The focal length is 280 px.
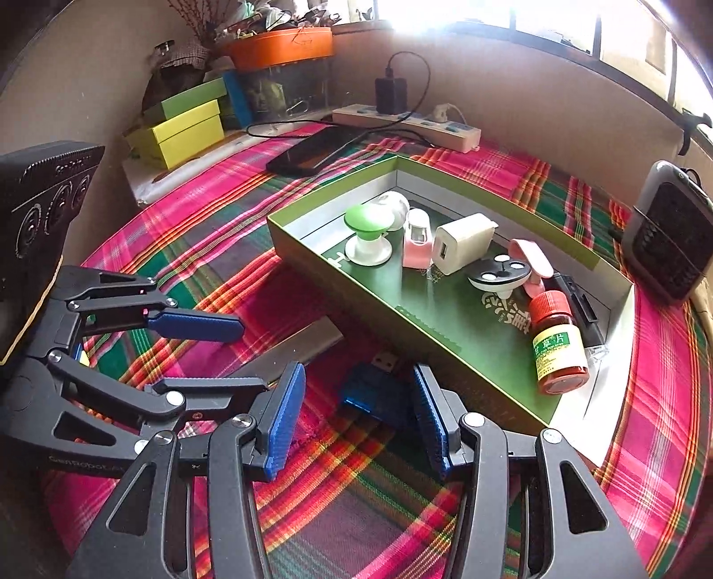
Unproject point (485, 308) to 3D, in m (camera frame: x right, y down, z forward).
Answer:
(0.084, 0.006, 0.162)

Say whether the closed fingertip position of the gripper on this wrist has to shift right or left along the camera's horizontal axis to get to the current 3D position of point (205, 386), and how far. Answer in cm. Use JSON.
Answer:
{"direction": "left", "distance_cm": 6.5}

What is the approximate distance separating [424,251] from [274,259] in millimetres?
111

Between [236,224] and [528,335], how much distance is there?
0.26 metres

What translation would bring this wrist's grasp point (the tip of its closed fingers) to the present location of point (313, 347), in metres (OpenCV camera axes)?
(-0.023, -0.010, 0.018)

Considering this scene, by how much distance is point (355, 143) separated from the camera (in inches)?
13.48

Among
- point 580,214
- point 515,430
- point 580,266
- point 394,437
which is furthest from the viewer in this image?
point 580,214

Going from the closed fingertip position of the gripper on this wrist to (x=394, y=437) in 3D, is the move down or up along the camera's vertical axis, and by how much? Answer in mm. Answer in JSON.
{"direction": "down", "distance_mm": 32}

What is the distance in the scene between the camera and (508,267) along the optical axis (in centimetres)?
15.8

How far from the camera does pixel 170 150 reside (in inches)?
14.77

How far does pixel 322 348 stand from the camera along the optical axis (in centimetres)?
14.7

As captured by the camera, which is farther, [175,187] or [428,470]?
[175,187]

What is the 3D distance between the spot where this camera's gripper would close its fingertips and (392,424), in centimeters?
3.0

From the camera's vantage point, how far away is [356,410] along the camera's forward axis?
13.2 centimetres

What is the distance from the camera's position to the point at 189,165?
389 mm

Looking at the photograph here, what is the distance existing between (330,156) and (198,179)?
0.20 meters

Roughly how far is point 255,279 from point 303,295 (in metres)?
0.04

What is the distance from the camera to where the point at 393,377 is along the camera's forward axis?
0.13 metres

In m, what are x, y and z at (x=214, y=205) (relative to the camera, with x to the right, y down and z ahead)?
(-0.160, -0.106, 0.272)

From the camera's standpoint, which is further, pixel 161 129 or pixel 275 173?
pixel 161 129

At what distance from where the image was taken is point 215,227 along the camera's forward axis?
0.795ft

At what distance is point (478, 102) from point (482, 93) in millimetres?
20

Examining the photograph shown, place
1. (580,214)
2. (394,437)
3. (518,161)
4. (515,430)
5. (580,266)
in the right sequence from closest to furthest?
1. (515,430)
2. (394,437)
3. (580,266)
4. (580,214)
5. (518,161)

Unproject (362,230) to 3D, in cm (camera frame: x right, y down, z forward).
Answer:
(0.5, -4.2, 16.6)

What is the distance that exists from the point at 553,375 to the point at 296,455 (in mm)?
135

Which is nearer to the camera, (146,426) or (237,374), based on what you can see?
(146,426)

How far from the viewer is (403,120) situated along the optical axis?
346 millimetres
